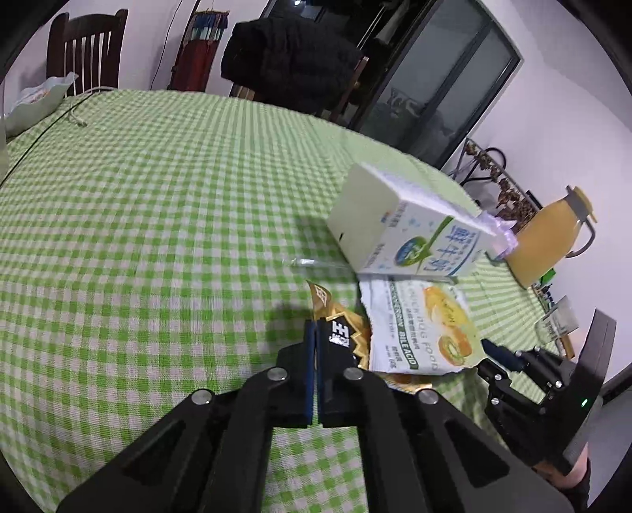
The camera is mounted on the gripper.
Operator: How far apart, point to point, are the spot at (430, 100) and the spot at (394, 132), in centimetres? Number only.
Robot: 50.1
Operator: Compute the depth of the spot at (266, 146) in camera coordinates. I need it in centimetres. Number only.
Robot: 30.1
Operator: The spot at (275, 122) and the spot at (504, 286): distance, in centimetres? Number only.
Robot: 55.7
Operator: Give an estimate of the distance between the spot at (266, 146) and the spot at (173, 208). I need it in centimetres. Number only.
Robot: 17.9
